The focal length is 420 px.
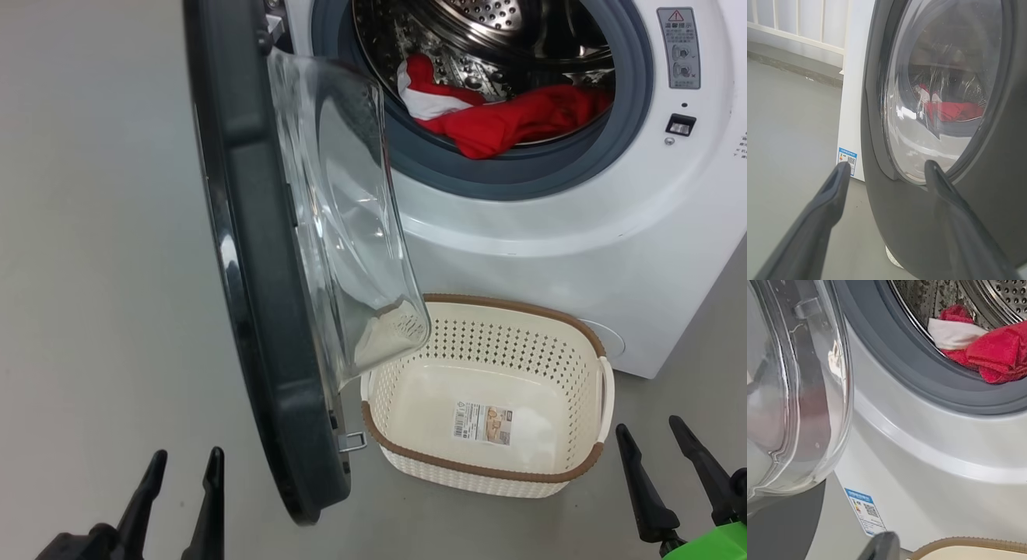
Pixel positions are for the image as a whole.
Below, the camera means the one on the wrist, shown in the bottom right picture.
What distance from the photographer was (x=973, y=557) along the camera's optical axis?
1.742 feet

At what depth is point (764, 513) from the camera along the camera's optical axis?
0.366 metres

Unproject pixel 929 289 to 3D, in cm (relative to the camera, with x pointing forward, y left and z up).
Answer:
(77.9, -7.6, 22.0)

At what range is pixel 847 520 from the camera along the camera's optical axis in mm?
913

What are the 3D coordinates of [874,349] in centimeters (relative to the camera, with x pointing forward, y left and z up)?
(54.9, 1.4, 8.2)

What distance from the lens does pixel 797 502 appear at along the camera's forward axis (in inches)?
15.54

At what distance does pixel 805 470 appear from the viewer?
352 mm

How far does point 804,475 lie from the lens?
1.149 feet

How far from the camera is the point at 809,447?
0.361m

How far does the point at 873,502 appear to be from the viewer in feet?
2.312

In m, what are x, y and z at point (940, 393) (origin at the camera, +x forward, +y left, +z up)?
(0.513, -0.063, 0.031)

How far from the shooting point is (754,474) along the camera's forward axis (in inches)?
12.45
